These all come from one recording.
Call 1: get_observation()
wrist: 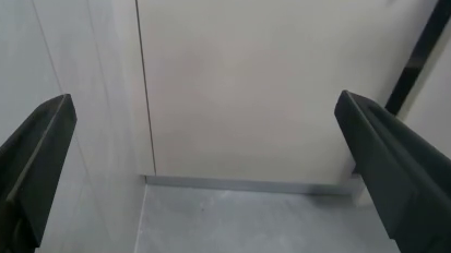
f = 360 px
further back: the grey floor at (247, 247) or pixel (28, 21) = grey floor at (247, 247)
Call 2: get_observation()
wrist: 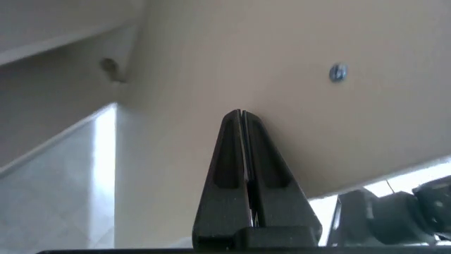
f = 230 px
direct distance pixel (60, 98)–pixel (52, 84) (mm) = 38
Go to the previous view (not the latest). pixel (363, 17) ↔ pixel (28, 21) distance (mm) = 412
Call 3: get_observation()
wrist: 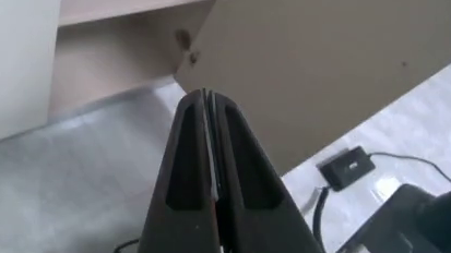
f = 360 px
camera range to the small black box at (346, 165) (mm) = 1288
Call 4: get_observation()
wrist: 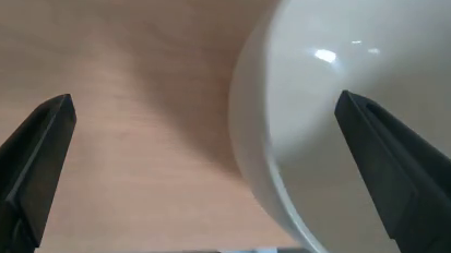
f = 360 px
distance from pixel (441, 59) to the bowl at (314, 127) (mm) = 70
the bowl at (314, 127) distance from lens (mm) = 201
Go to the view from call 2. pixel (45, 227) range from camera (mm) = 520
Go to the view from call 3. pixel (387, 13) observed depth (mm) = 594
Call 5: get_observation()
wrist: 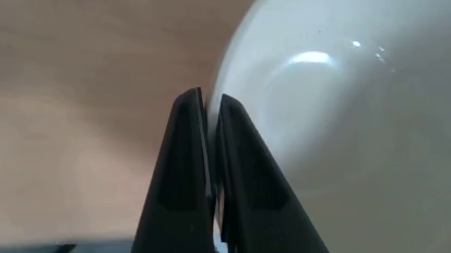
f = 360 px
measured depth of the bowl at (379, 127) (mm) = 184
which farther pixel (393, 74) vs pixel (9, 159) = pixel (393, 74)
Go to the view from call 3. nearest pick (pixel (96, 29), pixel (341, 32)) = pixel (341, 32)
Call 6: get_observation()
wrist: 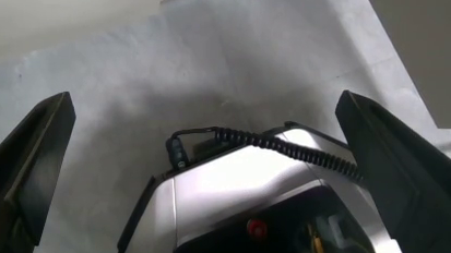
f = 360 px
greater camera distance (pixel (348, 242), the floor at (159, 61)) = floor at (159, 61)
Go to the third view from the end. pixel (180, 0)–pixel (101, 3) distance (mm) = 40
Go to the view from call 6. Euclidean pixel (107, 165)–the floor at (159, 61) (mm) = 234
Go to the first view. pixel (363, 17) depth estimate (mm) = 485
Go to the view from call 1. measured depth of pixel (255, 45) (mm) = 504
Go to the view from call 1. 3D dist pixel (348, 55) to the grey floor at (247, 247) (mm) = 441
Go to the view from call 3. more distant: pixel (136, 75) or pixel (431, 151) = pixel (431, 151)
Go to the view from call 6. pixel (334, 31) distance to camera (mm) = 793
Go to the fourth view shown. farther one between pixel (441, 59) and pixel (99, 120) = pixel (441, 59)
